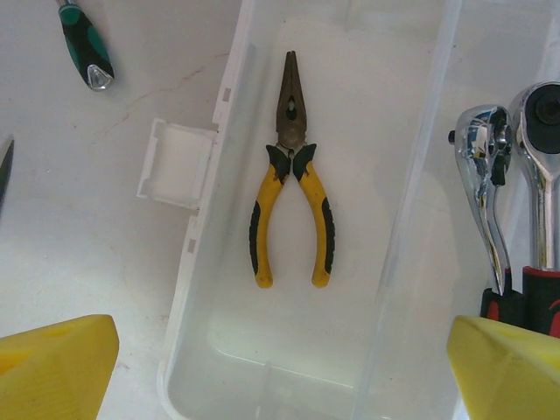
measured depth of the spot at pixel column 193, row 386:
207mm.
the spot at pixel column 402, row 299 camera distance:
238mm.
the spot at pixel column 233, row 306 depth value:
245mm.
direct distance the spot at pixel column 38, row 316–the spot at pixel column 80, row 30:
212mm.
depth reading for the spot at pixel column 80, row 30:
238mm.
